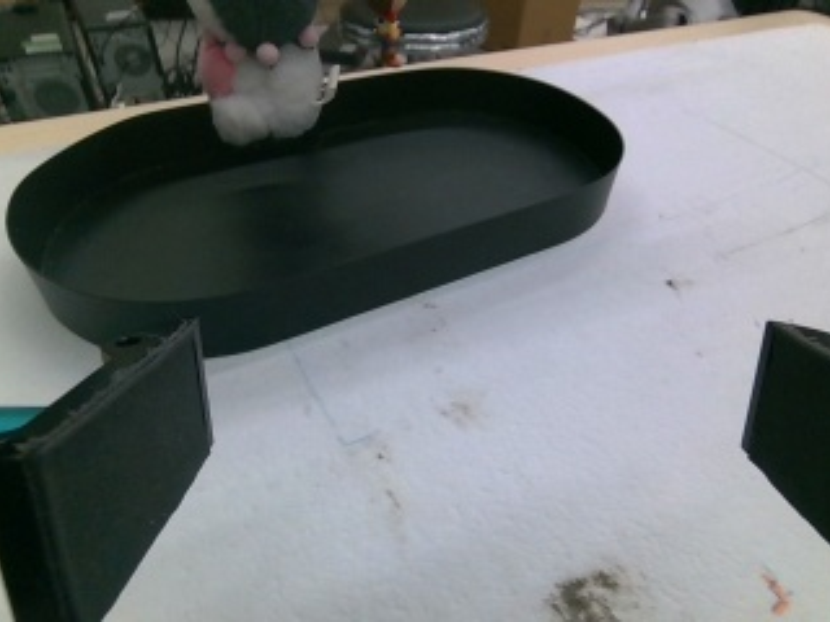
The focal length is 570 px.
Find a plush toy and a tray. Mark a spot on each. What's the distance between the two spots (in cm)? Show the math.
Plush toy: pixel (260, 79), depth ~ 25.6 cm
Tray: pixel (299, 312), depth ~ 21.7 cm
Offset in the image plane ~ 11.0 cm
Depth offset = 25.6 - 21.7 = 3.9 cm
Straight-line distance = sqrt(offset in the image plane**2 + depth offset**2) = sqrt(11.0**2 + 3.9**2) = 11.7 cm
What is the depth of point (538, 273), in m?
0.26
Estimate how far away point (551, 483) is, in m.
0.18
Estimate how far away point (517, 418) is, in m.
0.20
